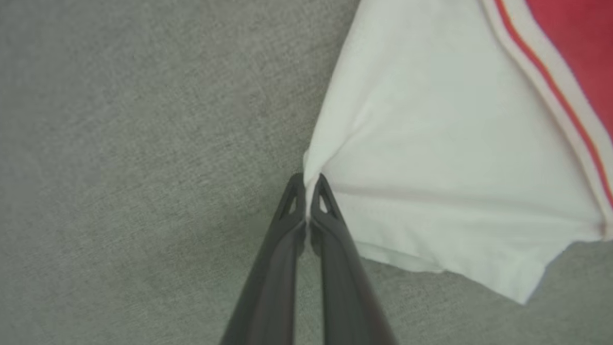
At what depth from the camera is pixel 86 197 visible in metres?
0.12

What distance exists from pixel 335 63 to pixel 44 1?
14.6cm

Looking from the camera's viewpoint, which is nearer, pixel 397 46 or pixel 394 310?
pixel 397 46

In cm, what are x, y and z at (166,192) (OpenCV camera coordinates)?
(-6.7, 1.0, 11.9)

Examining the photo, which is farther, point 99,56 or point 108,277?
point 108,277

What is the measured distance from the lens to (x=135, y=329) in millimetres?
138

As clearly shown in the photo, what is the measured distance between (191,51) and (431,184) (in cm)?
12.0

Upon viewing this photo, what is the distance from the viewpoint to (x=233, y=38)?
0.339ft

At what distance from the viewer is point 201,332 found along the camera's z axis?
0.13 meters

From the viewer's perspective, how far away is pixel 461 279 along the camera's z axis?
0.392 feet

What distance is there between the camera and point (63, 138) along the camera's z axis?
11.9 centimetres

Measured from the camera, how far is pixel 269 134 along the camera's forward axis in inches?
4.31

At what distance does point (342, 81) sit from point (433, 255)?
0.09 metres

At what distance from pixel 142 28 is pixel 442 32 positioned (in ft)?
0.42

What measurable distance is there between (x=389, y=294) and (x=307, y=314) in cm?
4.1

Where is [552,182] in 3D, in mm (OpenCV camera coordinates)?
(105, 4, 106)

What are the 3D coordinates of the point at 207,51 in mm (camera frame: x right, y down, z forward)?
(-43, -52, 105)

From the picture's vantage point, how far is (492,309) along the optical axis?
0.12 m

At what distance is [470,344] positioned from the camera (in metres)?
0.13

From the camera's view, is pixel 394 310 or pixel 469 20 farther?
pixel 394 310

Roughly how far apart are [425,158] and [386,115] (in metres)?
0.03
